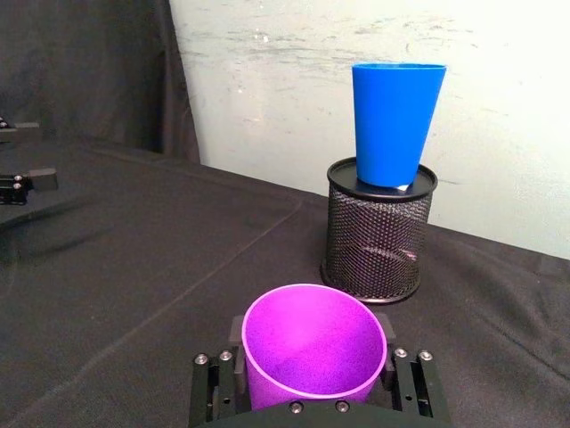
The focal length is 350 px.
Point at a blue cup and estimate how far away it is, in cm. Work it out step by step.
Position in the image: (394, 94)
Edge pixels: (355, 125), (429, 125)
Apparent span = 429 - 355 = 74 px
Real span ≈ 4.9 cm
Distance from the camera = focal length · real span / apparent span = 350 · 4.9 / 74 = 23.2 cm
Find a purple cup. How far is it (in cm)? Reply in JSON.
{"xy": [315, 343], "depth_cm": 16.6}
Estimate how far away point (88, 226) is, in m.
0.405
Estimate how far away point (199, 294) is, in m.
0.297
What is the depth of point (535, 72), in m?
0.496
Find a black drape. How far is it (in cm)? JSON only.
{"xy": [92, 69], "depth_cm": 72.8}
